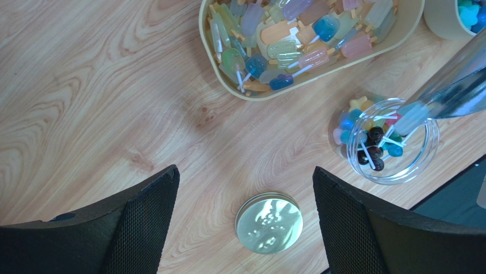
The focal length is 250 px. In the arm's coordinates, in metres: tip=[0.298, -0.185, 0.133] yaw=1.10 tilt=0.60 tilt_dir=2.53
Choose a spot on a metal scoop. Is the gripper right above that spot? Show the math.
Metal scoop: at (450, 85)
Going straight down, the gripper lands at: (235, 124)
Error right in the picture ≈ 0.131 m
Error up in the picture ≈ 0.050 m
Picture right, in the arm's axes = (cos(yaw), sin(yaw)) = (cos(1.10), sin(1.10)) = (0.454, 0.891)
Picture up, in the arm's axes = (-sin(yaw), cos(yaw)) = (-0.891, 0.454)
Move = error right × picture right + error up × picture up = 0.131 × (0.454, 0.891) + 0.050 × (-0.891, 0.454) = (0.015, 0.139) m
Goal = tip + move = (0.298, -0.185) + (0.015, 0.139) = (0.313, -0.046) m
Distance to move = √(0.015² + 0.139²) = 0.140 m
Lined up (within 0.02 m)? 0.140 ≥ 0.02, so no
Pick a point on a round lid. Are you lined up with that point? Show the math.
Round lid: at (268, 222)
Going straight down, the gripper lands at: (235, 124)
Error right in the picture ≈ 0.039 m
Error up in the picture ≈ -0.121 m
Picture right, in the arm's axes = (cos(yaw), sin(yaw)) = (cos(1.10), sin(1.10)) = (0.454, 0.891)
Picture up, in the arm's axes = (-sin(yaw), cos(yaw)) = (-0.891, 0.454)
Move = error right × picture right + error up × picture up = 0.039 × (0.454, 0.891) + (-0.121) × (-0.891, 0.454) = (0.126, -0.020) m
Goal = tip + move = (0.298, -0.185) + (0.126, -0.020) = (0.424, -0.205) m
Distance to move = √(0.126² + (-0.020)²) = 0.128 m
Lined up (within 0.02 m)? 0.128 ≥ 0.02, so no
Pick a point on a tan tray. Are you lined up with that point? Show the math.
Tan tray: at (203, 34)
Going straight down, the gripper lands at: (235, 124)
Error right in the picture ≈ -0.029 m
Error up in the picture ≈ 0.087 m
Picture right, in the arm's axes = (cos(yaw), sin(yaw)) = (cos(1.10), sin(1.10)) = (0.454, 0.891)
Picture up, in the arm's axes = (-sin(yaw), cos(yaw)) = (-0.891, 0.454)
Move = error right × picture right + error up × picture up = -0.029 × (0.454, 0.891) + 0.087 × (-0.891, 0.454) = (-0.091, 0.014) m
Goal = tip + move = (0.298, -0.185) + (-0.091, 0.014) = (0.207, -0.171) m
Distance to move = √((-0.091)² + 0.014²) = 0.092 m
Lined up (within 0.02 m)? 0.092 ≥ 0.02, so no
